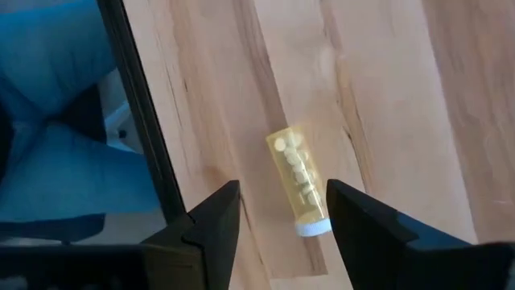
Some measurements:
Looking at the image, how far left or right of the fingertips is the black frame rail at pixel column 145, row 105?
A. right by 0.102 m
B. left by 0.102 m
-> B. left by 0.102 m
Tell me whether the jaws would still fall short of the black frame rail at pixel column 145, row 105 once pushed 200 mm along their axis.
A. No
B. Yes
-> A. No
